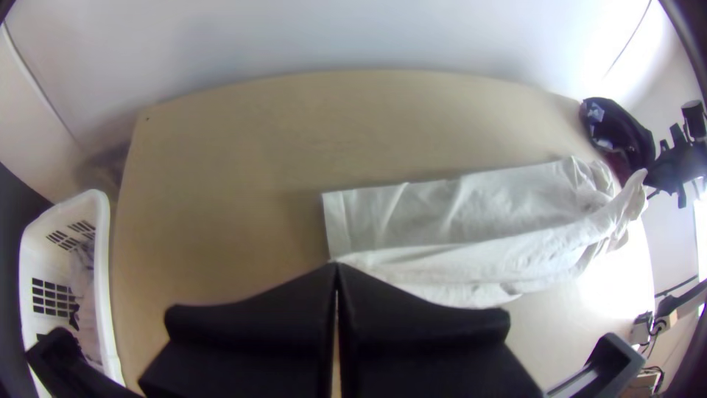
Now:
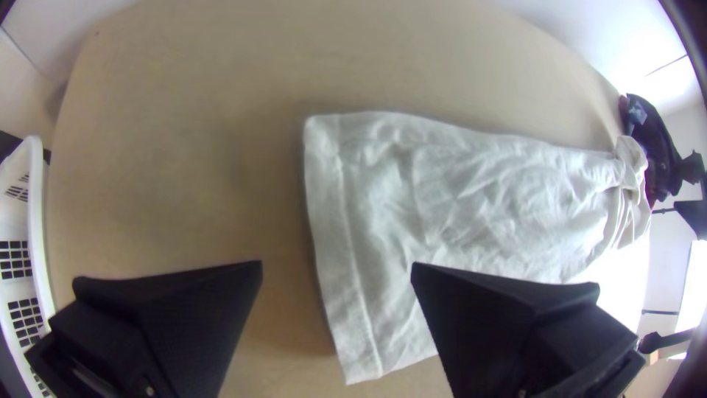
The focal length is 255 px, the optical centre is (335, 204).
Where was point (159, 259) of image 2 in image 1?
[222, 273]
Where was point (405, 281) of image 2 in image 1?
[386, 272]
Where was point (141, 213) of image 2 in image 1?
[208, 244]
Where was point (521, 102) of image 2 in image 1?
[463, 146]
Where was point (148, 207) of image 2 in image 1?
[214, 240]
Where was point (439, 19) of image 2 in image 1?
[395, 101]
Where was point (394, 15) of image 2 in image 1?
[363, 106]
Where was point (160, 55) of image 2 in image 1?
[211, 143]
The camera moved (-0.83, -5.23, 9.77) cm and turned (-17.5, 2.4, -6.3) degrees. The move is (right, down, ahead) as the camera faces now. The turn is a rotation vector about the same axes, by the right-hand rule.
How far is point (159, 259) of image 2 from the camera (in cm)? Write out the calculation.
Same point in image 1: (222, 273)
Lens distortion: too large to triangulate
Depth: about 13.8 cm
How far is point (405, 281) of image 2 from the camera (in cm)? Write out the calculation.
Same point in image 1: (386, 272)
Lens distortion: small
Corrected for the turn = (386, 272) rotated by (17.5, -2.4, 6.3) degrees = (370, 197)
Parallax in y = 197 - 281 = -84 px
Pixels from centre = 197 - 204 = -7 px
Depth = (focal length * move down - pixels from centre * move ahead) / parallax = (255 * (-5.23) - (-7) * 9.77) / (-84) = (-1333.65 - (-68.39)) / (-84) = -1265.26 / (-84) = 15.1 cm
